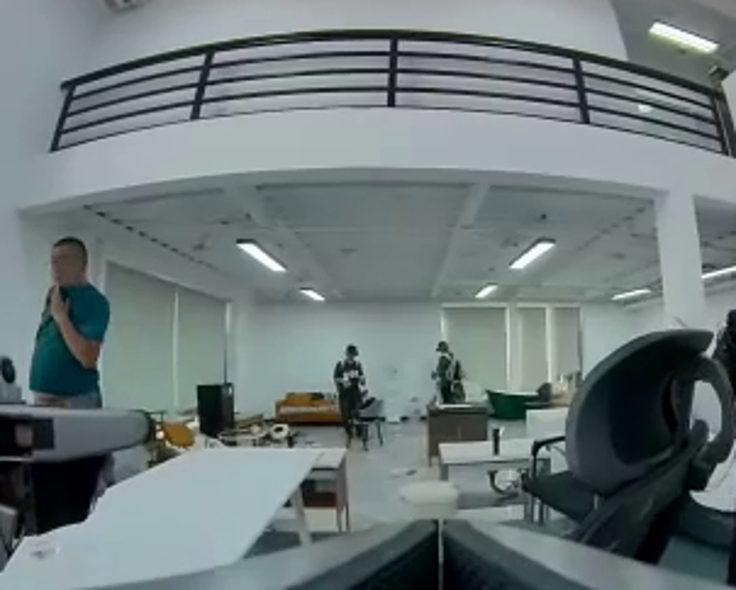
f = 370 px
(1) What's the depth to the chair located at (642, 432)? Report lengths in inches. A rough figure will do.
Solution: about 12 in
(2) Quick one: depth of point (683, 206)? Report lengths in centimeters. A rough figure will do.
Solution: about 210 cm
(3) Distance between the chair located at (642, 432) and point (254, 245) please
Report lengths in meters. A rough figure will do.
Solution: about 3.80 m
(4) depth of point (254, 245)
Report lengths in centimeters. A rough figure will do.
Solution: about 377 cm
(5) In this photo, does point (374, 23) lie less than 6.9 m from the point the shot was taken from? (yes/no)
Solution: yes
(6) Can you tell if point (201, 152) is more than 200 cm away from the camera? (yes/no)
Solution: yes
